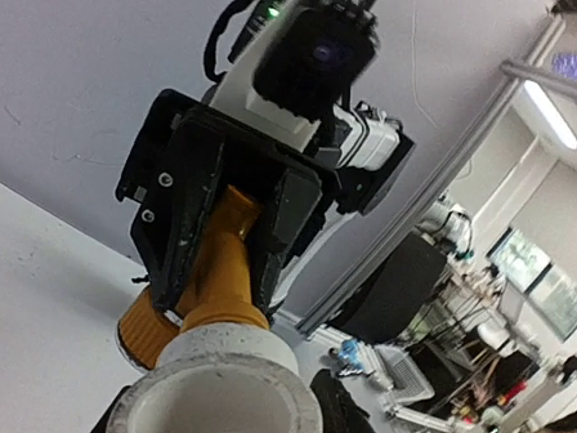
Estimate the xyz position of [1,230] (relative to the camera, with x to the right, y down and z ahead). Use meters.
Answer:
(-0.447, 0.030, 0.587)

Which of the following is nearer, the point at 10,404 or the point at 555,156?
the point at 10,404

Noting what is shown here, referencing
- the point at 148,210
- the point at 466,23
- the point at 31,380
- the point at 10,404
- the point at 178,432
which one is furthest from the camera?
the point at 466,23

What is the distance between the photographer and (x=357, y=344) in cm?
109.8

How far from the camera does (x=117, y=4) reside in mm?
608

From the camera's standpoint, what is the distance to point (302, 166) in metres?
0.206

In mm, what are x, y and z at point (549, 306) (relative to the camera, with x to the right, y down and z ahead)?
(3068, 1090, 4493)

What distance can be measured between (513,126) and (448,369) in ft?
12.728

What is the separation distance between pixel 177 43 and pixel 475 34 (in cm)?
56.2

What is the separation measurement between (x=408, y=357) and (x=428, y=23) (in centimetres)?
140.7

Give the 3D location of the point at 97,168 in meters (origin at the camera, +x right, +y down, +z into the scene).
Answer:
(-0.340, -0.083, 0.727)

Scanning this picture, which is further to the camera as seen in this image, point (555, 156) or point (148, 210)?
point (555, 156)

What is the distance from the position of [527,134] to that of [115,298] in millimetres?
5298

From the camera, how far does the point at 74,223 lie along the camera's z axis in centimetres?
76.4

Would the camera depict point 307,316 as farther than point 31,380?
Yes

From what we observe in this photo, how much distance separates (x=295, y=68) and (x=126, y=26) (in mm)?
585

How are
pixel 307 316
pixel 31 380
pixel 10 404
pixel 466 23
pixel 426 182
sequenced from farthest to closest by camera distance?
pixel 307 316, pixel 426 182, pixel 466 23, pixel 31 380, pixel 10 404

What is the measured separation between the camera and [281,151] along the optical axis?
204 mm

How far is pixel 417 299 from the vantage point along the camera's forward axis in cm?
175.8

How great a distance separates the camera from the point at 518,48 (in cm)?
78.3

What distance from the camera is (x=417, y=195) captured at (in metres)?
0.891

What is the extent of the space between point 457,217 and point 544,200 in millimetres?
3659

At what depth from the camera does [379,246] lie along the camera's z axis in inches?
36.01
